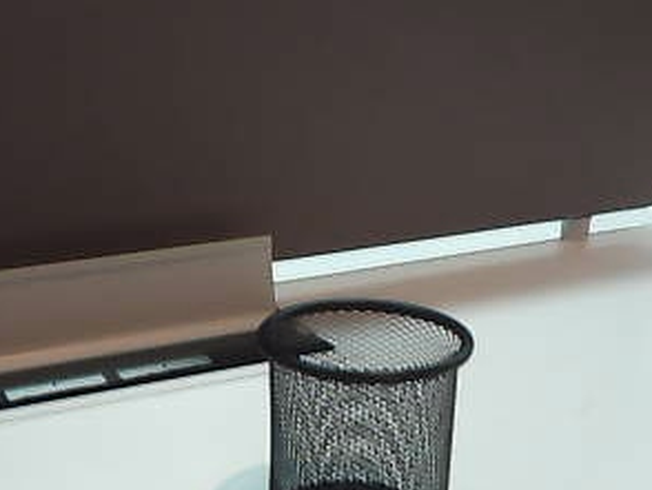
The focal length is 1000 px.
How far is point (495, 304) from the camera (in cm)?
74.5
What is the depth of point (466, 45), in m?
0.76
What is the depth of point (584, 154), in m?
0.84
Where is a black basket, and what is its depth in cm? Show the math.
Location: (347, 460)
Edge pixels: (271, 443), (449, 443)
Size in pixels = 449 - 271 = 178 px
Real size ~ 7.4 cm
Depth = focal length * real size / size in pixels = 1000 * 7.4 / 178 = 41.6 cm
